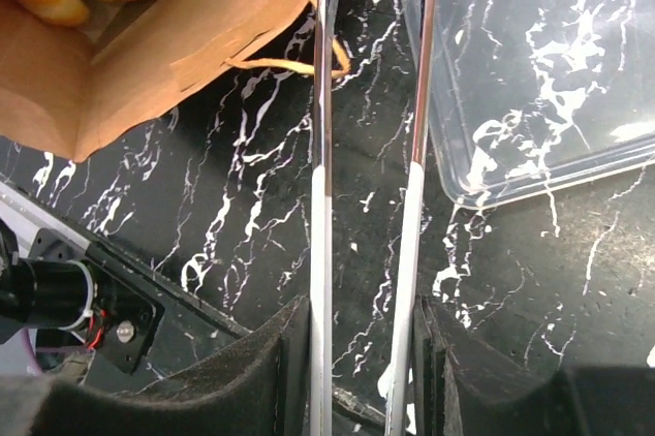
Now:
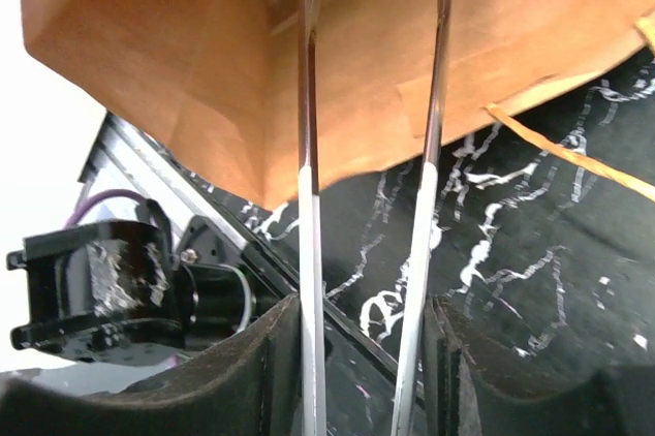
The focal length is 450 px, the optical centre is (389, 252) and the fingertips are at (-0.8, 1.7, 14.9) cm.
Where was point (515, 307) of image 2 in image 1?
[280, 243]
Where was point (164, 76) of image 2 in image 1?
out of view
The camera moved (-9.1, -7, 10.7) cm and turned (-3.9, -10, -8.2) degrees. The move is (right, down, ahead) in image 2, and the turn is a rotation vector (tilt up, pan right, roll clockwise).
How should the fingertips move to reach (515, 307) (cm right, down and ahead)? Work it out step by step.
Match in image 1: (280, 243)
Lens distortion: small
With the camera's turn undone = (280, 243) rotated by (3.9, 10, 8.2) degrees = (365, 203)
Shift in x = 365 − 515 = -150 px
Pixels from centre = 365 − 389 = -24 px
Depth = (focal length × move right − pixels from centre × move ahead) / shift = (450 × (-9.1) − (-24) × 10.7) / (-150) = (-4095 − (-256.8)) / (-150) = -3838.2 / (-150) = 25.6 cm
Right of the camera = (x − centre x) × depth / focal length = (515 − 389) × 25.6 / 450 = 7.2 cm
Down from the camera = (y − centre y) × depth / focal length = (307 − 252) × 25.6 / 450 = 3.1 cm
Offset = (right, down, depth) − fingertips = (7.2, 3.1, 25.6) − (-0.8, 1.7, 14.9) = (8.0, 1.4, 10.7) cm
Between the fingers? no
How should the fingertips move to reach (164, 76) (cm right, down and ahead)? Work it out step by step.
Match in image 1: out of view, so can't triangulate
Depth ≈ 20.3 cm
Right of the camera = (x − centre x) × depth / focal length = (164 − 389) × 20.3 / 450 = -10.2 cm
Down from the camera = (y − centre y) × depth / focal length = (76 − 252) × 20.3 / 450 = -7.9 cm
Offset = (right, down, depth) − fingertips = (-10.2, -7.9, 20.3) − (-0.8, 1.7, 14.9) = (-9.4, -9.6, 5.4) cm
Between the fingers? no
